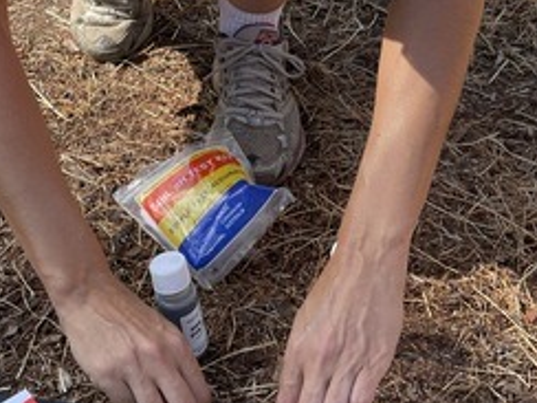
Q: Estimate the white dropper bottle's real width, not how big it looks in the image. (in m) Tell me briefly.
A: 0.03 m wide.
Q: How far apart are the hiking shoe near (117, 1) and the white dropper bottle near (179, 298) in real space, point to point? (in m) Tell me briefly.
A: roughly 0.46 m
Q: Please tell me the depth of the white dropper bottle as seen from the camera. (in m) Tell me briefly.
A: It's 1.09 m away.
